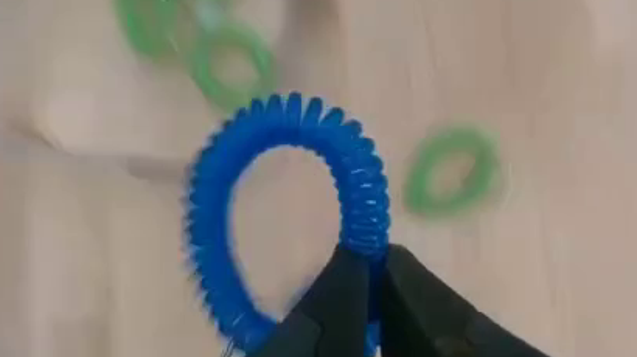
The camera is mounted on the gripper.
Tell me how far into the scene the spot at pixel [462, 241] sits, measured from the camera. 26.3 centimeters.
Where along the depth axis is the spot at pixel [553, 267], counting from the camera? 25.7 centimeters.
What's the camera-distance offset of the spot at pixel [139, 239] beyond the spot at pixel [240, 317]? 16.2 centimeters.
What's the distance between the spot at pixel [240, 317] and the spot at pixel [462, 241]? 17.6 centimeters.
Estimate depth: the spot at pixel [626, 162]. 26.4 centimeters.
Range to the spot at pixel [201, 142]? 28.1 centimeters.
